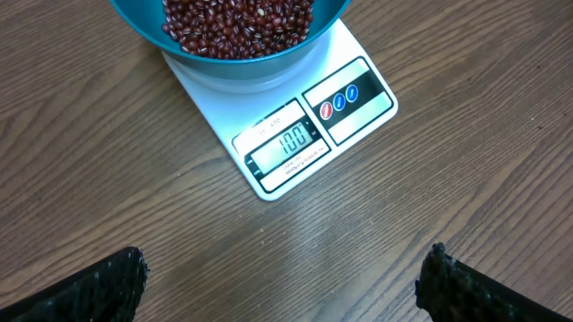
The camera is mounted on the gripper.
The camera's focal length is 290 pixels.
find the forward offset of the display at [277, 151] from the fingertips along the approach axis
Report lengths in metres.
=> Estimated 0.15m.
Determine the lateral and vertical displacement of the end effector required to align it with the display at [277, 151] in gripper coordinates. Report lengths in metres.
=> It's 0.01m to the left and 0.03m down in the gripper's frame.
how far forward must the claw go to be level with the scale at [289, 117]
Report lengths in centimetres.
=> Looks like 17cm.
